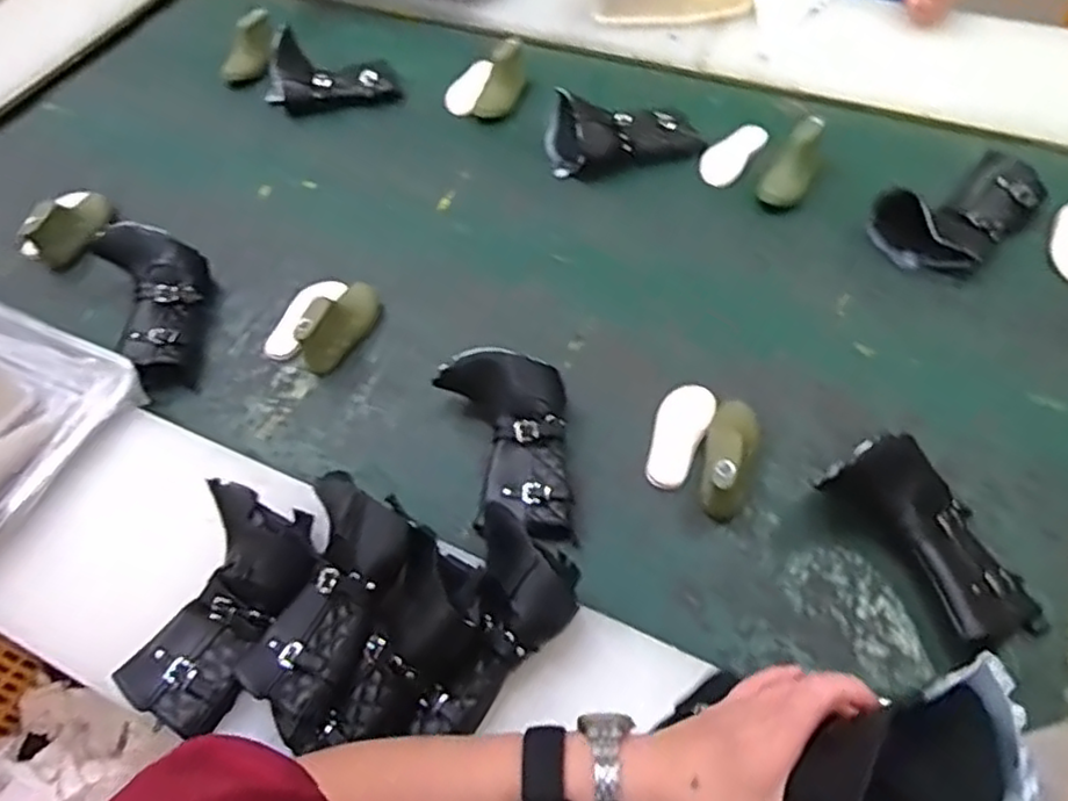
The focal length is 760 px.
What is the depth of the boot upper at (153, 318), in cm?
92.3
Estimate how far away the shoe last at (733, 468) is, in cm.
76.6
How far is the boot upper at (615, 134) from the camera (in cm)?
108.0
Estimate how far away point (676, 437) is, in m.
0.81
